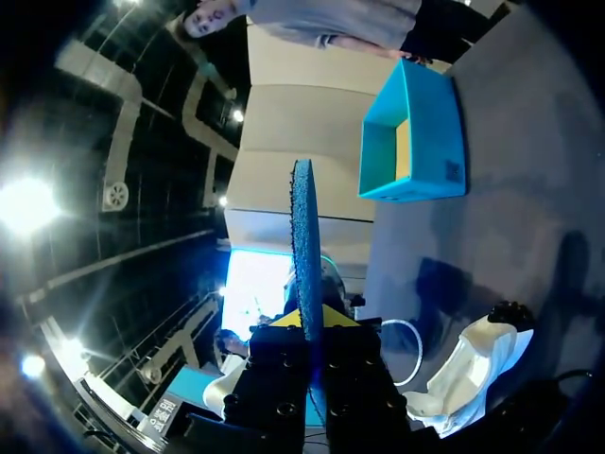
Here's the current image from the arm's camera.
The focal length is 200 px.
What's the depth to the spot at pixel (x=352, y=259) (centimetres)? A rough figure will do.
~213 cm.
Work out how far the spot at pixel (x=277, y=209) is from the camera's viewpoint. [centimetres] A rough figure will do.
~180 cm.
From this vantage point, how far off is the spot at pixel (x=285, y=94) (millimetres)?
~1792 mm.
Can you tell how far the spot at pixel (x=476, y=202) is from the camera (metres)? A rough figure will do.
~0.28 m.
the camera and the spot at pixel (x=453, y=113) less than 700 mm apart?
Yes.
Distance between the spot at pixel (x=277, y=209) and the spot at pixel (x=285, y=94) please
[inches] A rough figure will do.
~52 in.
